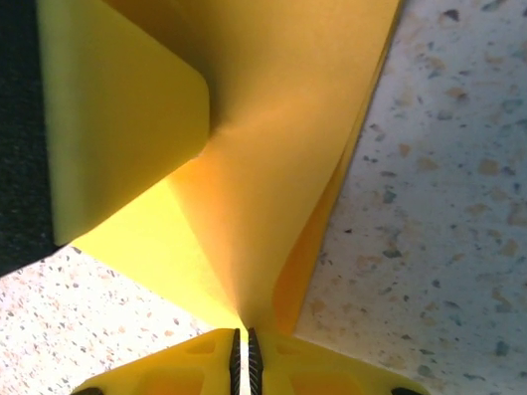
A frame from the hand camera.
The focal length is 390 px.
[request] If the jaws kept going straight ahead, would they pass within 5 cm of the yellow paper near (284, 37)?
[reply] No.
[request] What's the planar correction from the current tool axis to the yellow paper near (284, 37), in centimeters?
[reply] 0.7 cm right and 6.8 cm up.
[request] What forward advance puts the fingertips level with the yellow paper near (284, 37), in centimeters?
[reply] Around 0.9 cm.
